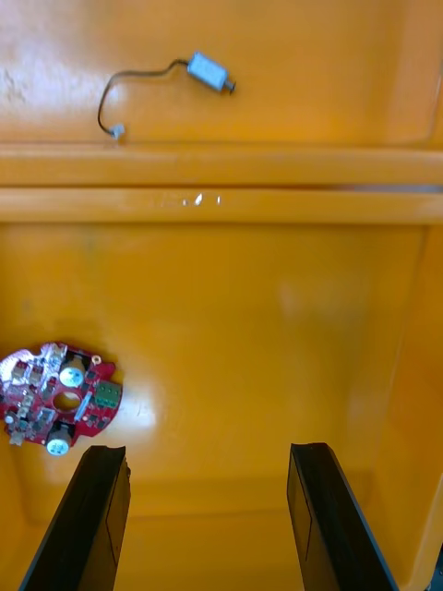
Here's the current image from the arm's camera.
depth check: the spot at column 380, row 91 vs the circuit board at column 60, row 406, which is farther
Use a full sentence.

Between the spot at column 380, row 91 and the circuit board at column 60, row 406, the more distant from the lens is the circuit board at column 60, row 406.

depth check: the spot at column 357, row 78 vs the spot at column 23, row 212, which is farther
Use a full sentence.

Between the spot at column 357, row 78 and the spot at column 23, row 212, the more distant from the lens is the spot at column 357, row 78.

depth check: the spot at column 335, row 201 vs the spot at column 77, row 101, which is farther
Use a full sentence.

Between the spot at column 335, row 201 and the spot at column 77, row 101, the more distant from the lens is the spot at column 77, row 101.

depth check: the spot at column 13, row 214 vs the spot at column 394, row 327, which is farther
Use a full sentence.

Between the spot at column 13, row 214 and the spot at column 394, row 327, the more distant from the lens is the spot at column 394, row 327.

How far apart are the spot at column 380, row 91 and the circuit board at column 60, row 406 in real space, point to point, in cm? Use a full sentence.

Going straight from the spot at column 380, row 91 to the circuit board at column 60, row 406 covers 29.8 centimeters.

